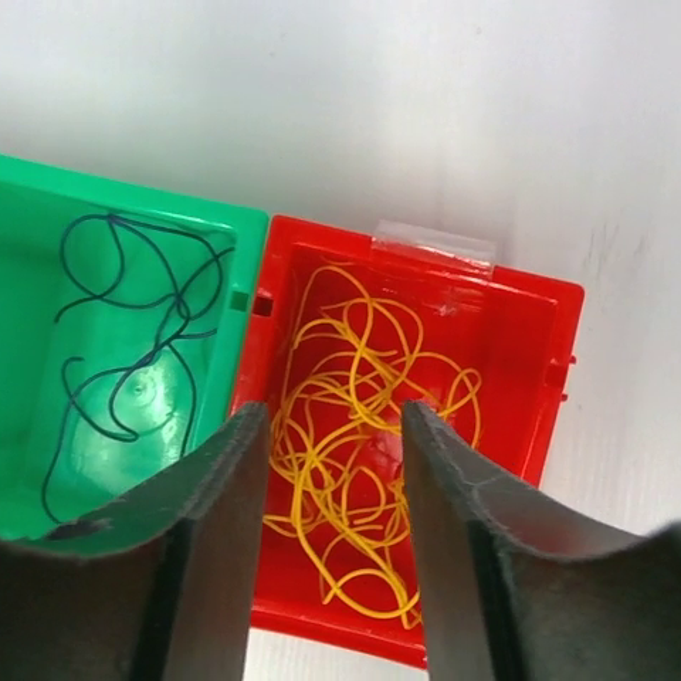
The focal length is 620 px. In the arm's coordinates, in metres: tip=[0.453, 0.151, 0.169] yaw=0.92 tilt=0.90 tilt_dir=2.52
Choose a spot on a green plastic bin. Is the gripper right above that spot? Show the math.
Green plastic bin: pixel (2, 443)
Where the gripper would land: (346, 384)
Gap right in the image ≈ -0.159 m
Gap up in the image ≈ -0.028 m
Image right, in the arm's axes = (cos(yaw), sin(yaw)) = (cos(0.92), sin(0.92)) = (0.606, 0.796)
Image up, in the arm's axes = (-sin(yaw), cos(yaw)) = (-0.796, 0.606)
Move = gap right × image right + gap up × image up = -0.159 × (0.606, 0.796) + (-0.028) × (-0.796, 0.606) = (-0.074, -0.144) m
Target = tip + move = (0.453, 0.151) + (-0.074, -0.144) = (0.379, 0.007) m
Distance to move = √((-0.074)² + (-0.144)²) = 0.162 m
Lined up (within 0.02 m)? 0.162 ≥ 0.02, so no
